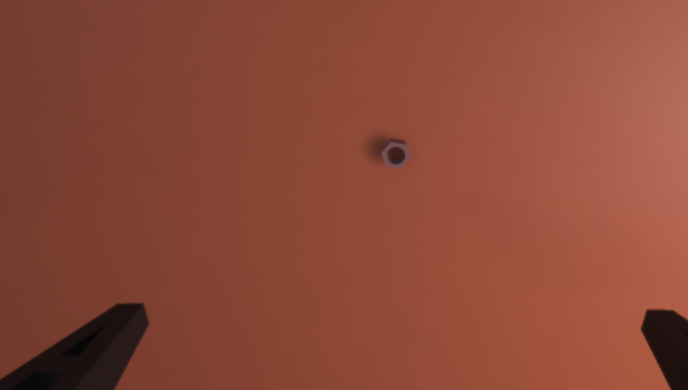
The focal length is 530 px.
How far is the nut at x=392, y=161 from me, looking through this camera?
20.0 cm
Depth to the surface at x=395, y=8, please.
18.2 cm
For this image, determine the depth of the surface at x=299, y=179.
21.0 cm
Give me the depth of the surface at x=295, y=130.
20.3 cm
